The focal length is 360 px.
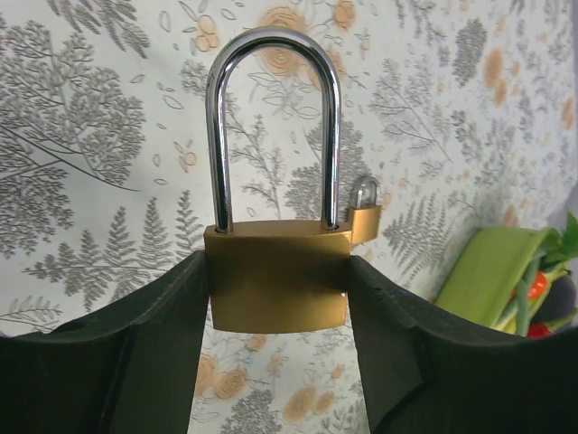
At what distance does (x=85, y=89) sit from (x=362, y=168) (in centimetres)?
21.2

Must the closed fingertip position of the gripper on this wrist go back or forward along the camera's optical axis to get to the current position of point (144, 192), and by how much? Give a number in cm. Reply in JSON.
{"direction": "forward", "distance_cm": 4.5}

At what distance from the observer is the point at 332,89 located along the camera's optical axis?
12.2 cm

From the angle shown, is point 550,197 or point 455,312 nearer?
point 455,312

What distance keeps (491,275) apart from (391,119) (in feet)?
0.834

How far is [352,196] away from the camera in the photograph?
304mm

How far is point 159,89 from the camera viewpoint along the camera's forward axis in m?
0.183

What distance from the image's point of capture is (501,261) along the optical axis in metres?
0.425

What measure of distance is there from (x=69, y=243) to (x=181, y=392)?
11.3 centimetres

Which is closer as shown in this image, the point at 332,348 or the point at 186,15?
the point at 186,15

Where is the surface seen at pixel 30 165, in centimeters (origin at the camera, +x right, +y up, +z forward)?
(-11.4, 2.5, 15.9)

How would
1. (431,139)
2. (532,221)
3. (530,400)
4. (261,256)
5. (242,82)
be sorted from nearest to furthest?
(530,400) → (261,256) → (242,82) → (431,139) → (532,221)

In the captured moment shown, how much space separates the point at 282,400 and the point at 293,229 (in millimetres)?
256

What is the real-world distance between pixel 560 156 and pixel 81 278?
2.467ft

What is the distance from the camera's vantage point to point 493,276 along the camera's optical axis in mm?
424

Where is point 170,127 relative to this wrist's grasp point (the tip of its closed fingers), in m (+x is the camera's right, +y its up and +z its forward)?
(-0.060, 0.068, 0.043)

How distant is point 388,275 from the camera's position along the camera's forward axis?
0.383 meters

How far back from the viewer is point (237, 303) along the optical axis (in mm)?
143

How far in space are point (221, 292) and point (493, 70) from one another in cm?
40.3

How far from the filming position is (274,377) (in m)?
0.316

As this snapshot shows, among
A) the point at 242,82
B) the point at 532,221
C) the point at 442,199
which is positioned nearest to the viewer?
the point at 242,82

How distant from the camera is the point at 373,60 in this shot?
0.885ft

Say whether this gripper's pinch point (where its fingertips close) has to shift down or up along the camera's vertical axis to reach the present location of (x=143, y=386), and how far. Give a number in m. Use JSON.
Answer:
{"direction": "down", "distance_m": 0.020}

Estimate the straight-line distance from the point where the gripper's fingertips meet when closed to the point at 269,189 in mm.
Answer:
106

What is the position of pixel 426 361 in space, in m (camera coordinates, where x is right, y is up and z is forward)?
(0.028, -0.027, 0.068)

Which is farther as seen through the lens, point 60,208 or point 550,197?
point 550,197

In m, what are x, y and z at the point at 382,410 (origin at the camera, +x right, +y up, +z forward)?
(0.028, -0.053, 0.098)
